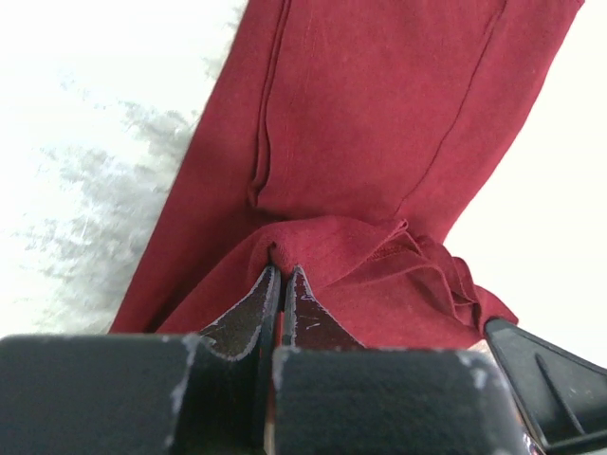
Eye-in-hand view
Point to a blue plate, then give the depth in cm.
I'd need a view that shows the blue plate, and this one doesn't.
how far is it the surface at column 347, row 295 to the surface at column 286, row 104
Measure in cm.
Roughly 12.5 centimeters.
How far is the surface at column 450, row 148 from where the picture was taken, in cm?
Roughly 28.7 centimeters from the viewpoint.
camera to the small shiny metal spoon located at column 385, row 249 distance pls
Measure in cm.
I can't find the small shiny metal spoon in this picture.
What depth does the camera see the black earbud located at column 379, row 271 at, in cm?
There isn't a black earbud in this view.
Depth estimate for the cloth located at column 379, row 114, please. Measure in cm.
Estimated at 24.3 centimeters.
